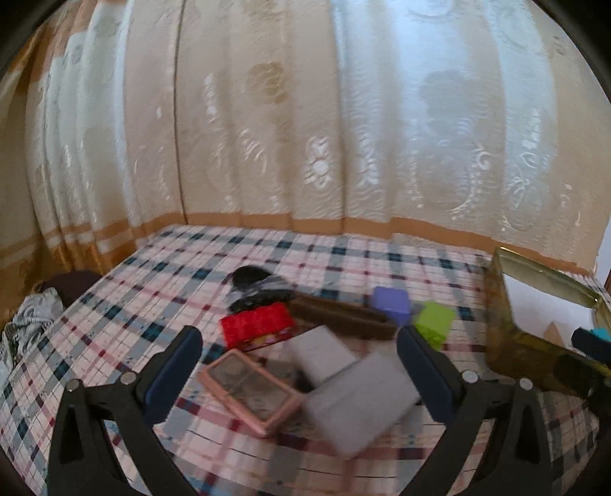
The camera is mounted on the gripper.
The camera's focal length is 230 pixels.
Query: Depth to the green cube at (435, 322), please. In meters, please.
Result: 0.174 m
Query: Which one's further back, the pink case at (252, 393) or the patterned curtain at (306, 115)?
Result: The patterned curtain
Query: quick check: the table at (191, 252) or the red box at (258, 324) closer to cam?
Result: The red box
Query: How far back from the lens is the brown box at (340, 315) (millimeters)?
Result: 197 mm
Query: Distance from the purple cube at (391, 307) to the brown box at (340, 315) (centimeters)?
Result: 5.6 cm
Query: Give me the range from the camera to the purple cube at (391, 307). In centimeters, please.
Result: 21.2 cm
